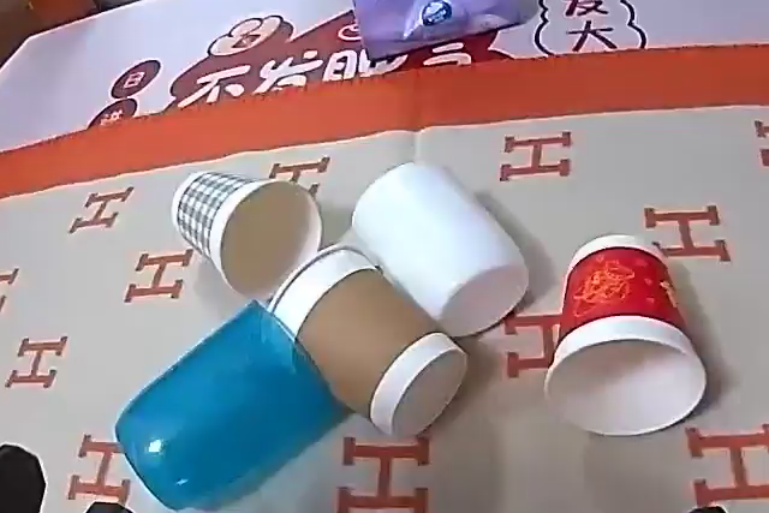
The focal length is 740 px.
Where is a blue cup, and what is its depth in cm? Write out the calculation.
Pixel: (244, 403)
Edge pixels: (179, 361), (268, 476)
Apparent size = √((268 - 179)² + (476 - 361)²) = 145 px
Actual size ≈ 7.5 cm
Depth = focal length · actual size / apparent size = 740 · 7.5 / 145 = 38.3 cm
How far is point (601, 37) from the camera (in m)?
0.563
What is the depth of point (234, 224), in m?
0.422
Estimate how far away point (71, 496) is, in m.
0.409
